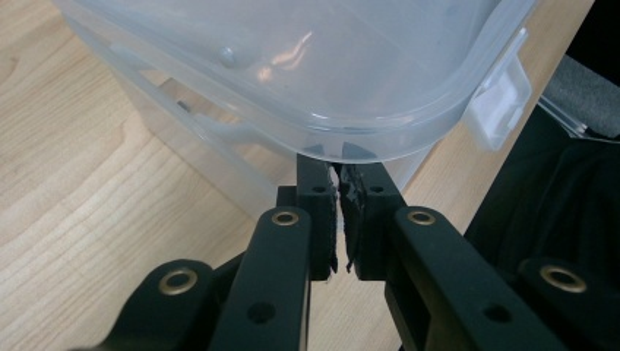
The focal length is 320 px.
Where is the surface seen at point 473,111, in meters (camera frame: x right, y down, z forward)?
(0.102, -0.039, 0.195)

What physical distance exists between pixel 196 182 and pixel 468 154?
0.233 m

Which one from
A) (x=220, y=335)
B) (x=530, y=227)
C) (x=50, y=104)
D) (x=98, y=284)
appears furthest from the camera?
(x=530, y=227)

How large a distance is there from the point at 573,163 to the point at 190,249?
375mm

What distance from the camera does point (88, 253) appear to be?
204 millimetres

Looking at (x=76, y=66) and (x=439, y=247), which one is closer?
(x=439, y=247)

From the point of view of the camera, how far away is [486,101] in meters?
0.204

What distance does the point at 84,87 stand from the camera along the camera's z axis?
0.241 meters

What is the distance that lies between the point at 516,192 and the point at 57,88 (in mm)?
423

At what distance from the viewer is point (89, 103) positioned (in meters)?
0.237

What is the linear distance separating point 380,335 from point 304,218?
0.590 ft

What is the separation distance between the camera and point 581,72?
1245 millimetres

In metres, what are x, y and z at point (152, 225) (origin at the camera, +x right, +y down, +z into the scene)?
(-0.107, 0.035, 0.216)

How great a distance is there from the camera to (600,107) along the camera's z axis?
119.8 centimetres

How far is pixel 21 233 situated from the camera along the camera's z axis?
201 millimetres

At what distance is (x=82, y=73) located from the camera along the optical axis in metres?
0.244

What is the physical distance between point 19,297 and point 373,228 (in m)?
0.226

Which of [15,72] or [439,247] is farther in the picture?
[15,72]

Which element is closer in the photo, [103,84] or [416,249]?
[416,249]

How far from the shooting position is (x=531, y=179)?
0.330 meters

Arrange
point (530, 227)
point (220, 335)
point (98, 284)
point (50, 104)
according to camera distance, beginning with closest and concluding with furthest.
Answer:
point (220, 335) < point (98, 284) < point (50, 104) < point (530, 227)

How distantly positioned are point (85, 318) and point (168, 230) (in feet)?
0.225

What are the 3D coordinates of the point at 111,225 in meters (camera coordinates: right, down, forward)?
(-0.132, 0.034, 0.211)
